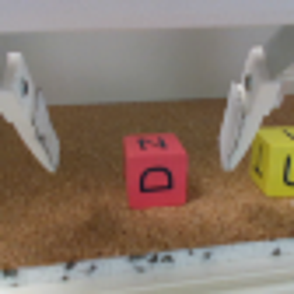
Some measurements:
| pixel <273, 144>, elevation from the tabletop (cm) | 3.5 |
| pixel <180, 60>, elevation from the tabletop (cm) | 4.8 |
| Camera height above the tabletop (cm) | 11.1 |
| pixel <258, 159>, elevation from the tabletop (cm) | 1.9 |
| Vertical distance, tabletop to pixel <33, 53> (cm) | 6.0 |
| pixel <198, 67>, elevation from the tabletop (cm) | 3.9 |
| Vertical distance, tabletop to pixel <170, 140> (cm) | 3.3 |
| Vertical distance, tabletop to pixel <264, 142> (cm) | 3.3 |
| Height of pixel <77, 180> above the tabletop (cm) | 0.0 |
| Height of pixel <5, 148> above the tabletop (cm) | 0.0 |
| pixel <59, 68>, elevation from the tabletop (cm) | 4.2 |
